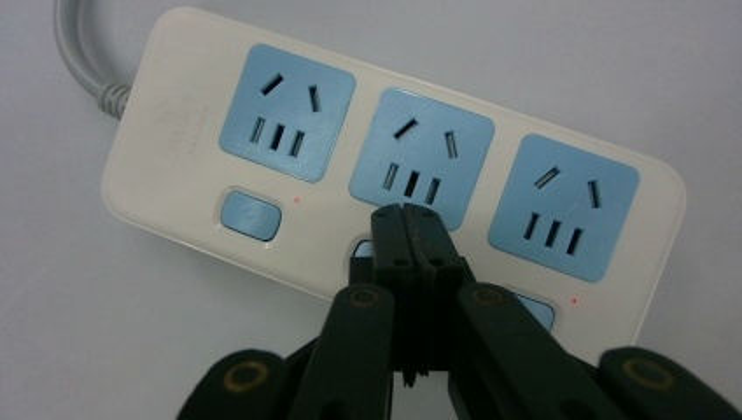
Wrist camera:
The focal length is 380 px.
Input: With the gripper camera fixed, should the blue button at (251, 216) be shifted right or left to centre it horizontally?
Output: right
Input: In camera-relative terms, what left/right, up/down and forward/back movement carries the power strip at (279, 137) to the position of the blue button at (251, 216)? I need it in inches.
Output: 0.3 left / 0.9 down / 0.0 forward
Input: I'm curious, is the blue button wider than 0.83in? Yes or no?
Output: No
